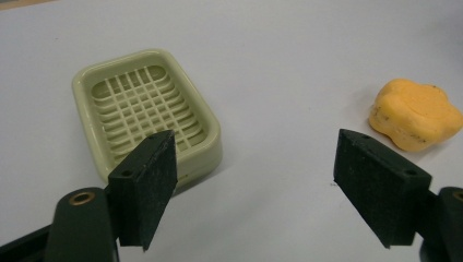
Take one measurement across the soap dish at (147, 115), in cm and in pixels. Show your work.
Real span ≈ 8.5 cm
Edge pixels: (89, 143), (207, 105)
Span in pixels = √((207 − 89)² + (143 − 105)²) = 124 px
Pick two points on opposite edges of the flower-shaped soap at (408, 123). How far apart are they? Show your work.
Real span ≈ 6.0 cm
Edge pixels: (394, 144), (436, 87)
Span in pixels = √((436 − 394)² + (144 − 87)²) = 71 px
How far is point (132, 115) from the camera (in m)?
0.191
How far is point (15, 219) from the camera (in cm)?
15.6
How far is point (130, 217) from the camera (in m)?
0.068
